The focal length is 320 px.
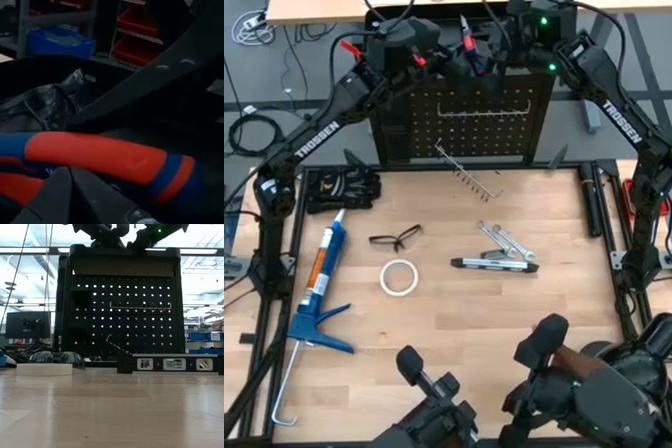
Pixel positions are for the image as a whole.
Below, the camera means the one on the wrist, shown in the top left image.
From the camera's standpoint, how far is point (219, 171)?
0.23m

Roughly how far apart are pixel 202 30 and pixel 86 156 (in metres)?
0.07

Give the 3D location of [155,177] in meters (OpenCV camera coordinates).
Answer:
(0.014, 0.022, 0.111)

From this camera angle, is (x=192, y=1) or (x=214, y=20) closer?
(x=214, y=20)

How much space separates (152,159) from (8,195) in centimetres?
8.8

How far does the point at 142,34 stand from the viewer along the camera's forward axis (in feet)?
11.84

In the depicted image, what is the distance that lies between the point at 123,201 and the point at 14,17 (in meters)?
3.62

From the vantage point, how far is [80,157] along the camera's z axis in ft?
0.40

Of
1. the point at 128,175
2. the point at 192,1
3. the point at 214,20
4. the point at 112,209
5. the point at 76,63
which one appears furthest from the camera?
the point at 76,63

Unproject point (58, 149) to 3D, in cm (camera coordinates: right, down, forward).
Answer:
(-2.2, 1.5, 13.0)

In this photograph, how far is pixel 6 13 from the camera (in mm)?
3368

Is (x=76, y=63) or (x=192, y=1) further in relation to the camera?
(x=76, y=63)

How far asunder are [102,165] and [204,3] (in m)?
0.08

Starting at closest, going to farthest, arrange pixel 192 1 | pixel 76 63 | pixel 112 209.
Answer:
pixel 112 209 < pixel 192 1 < pixel 76 63

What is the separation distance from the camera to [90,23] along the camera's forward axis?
3.80m

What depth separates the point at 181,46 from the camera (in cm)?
13.6

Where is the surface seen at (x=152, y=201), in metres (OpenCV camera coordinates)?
(0.013, 0.030, 0.110)

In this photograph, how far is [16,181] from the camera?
15.9 centimetres

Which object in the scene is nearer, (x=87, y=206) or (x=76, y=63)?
(x=87, y=206)

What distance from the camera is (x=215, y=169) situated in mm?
233

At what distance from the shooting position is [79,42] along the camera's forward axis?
3.32 metres

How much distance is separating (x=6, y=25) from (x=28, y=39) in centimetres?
34.2

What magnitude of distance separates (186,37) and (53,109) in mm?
120
